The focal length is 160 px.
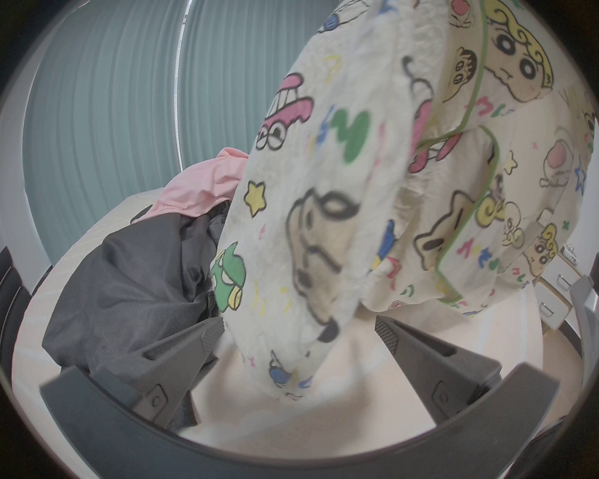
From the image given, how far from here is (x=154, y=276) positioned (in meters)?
0.092

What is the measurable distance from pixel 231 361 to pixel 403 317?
0.541ft

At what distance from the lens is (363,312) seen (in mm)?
148

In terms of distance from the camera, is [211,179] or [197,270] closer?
[197,270]

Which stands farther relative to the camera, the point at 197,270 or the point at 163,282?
the point at 197,270

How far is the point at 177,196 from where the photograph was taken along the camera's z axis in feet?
0.611

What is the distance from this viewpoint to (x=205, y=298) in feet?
0.379

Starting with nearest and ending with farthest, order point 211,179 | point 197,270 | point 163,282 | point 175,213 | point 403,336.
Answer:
point 403,336
point 163,282
point 197,270
point 175,213
point 211,179

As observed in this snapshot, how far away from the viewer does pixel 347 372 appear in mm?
99

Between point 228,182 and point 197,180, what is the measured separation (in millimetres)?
53

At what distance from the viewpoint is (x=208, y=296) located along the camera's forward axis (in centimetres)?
12.3

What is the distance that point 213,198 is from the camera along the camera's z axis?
0.228 meters

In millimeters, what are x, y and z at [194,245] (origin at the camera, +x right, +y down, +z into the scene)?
(-104, 6, 145)

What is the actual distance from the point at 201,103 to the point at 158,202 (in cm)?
131.4

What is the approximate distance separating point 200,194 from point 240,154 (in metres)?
0.122

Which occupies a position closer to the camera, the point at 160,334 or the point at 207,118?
the point at 160,334

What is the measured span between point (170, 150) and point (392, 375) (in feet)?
5.013

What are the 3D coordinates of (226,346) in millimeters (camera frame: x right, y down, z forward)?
(-60, 90, 113)

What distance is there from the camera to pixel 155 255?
0.105 metres

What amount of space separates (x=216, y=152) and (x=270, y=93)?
701 mm

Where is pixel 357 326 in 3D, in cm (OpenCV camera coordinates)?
(5.5, 8.1, 13.4)

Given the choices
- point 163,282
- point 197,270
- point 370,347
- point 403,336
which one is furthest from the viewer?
point 197,270

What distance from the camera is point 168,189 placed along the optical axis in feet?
0.625
